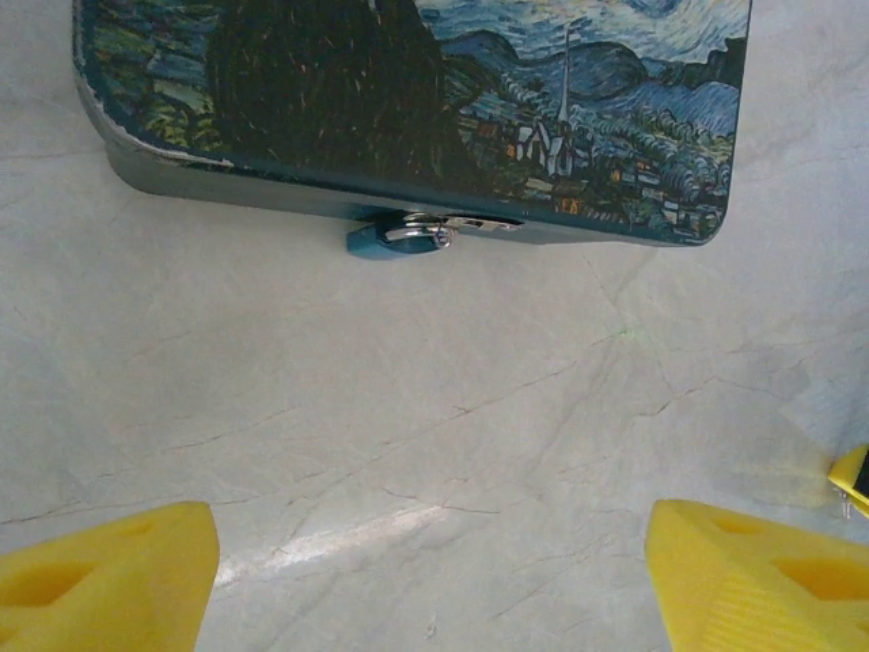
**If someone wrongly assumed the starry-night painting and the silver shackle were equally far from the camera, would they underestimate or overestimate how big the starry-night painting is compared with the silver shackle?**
overestimate

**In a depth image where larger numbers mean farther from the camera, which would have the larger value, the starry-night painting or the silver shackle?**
the silver shackle

